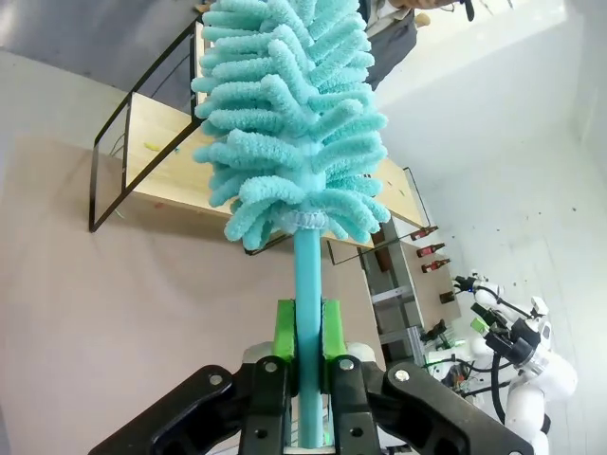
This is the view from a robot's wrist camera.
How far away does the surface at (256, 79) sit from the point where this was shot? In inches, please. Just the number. 4.7
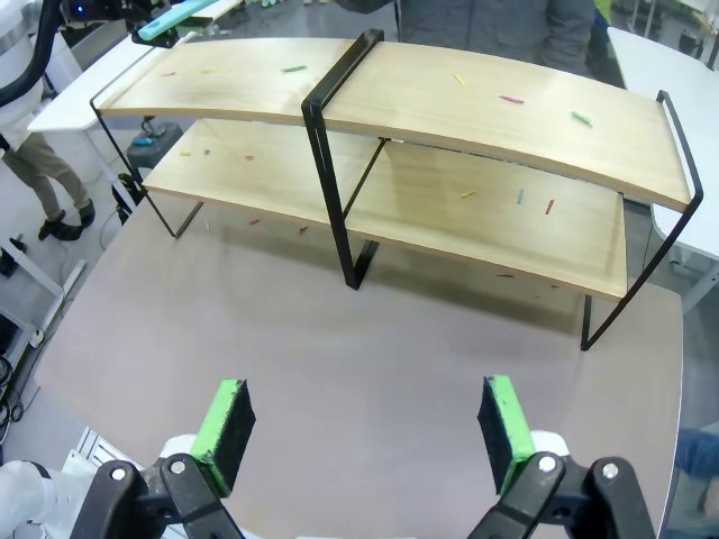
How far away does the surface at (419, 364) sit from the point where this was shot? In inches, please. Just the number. 23.6
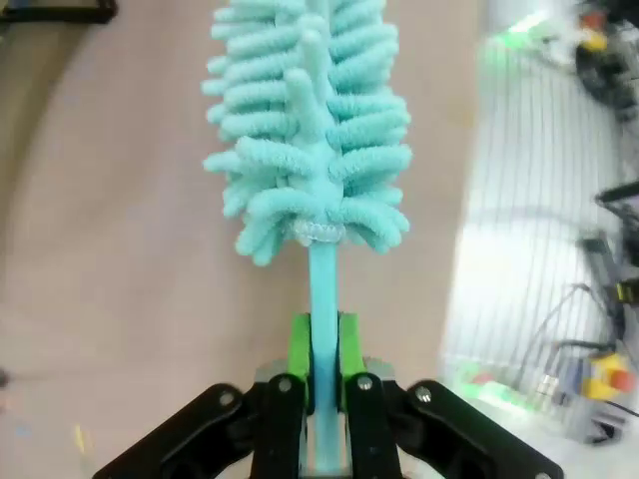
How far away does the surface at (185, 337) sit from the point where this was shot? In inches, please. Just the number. 11.5
